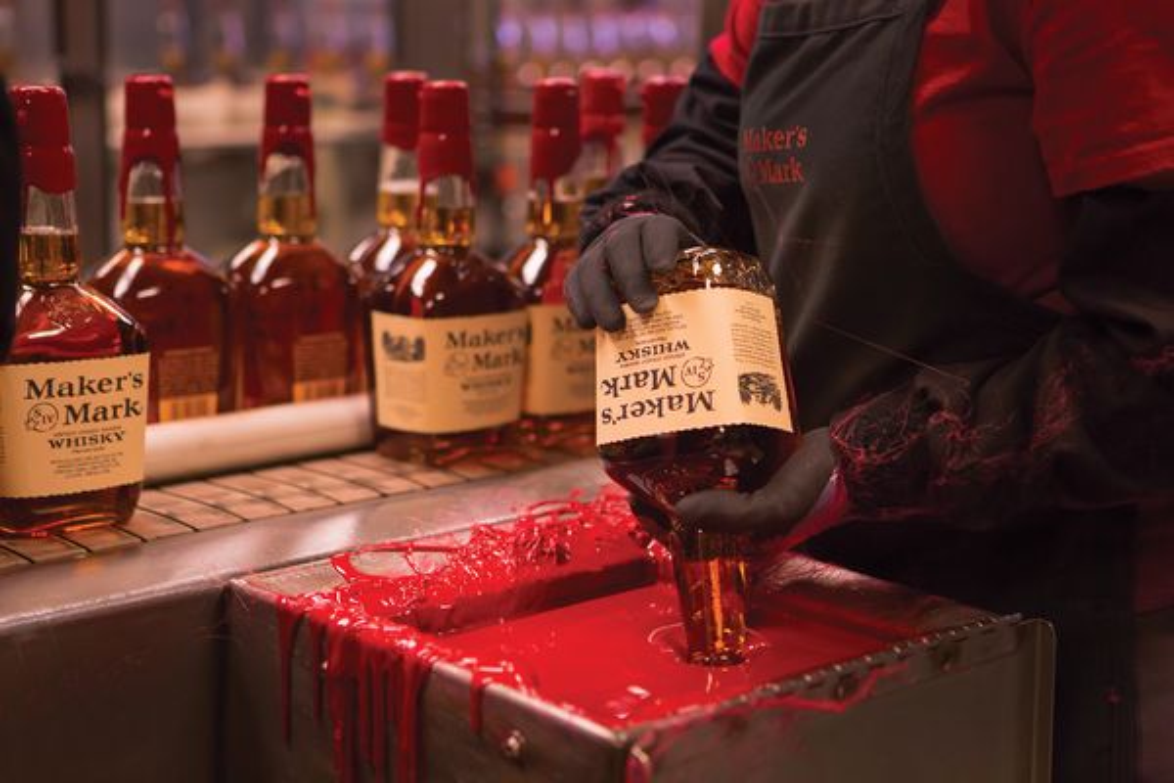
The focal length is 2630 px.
longest dimension the whisky bottle located at column 699, row 419
Answer in a sentence.
I'd guess 0.25 meters.

Along the viewing direction, how far away is the whisky bottle located at column 699, row 419? Tell me briefly.
1.58 meters or so.

width of the whisky bottle located at column 699, row 419? Tell me briefly.
0.12 meters wide.

Depth of the black glove located at column 777, row 500 from the viewer? Answer in a sentence.
It's roughly 1.63 meters from the lens.

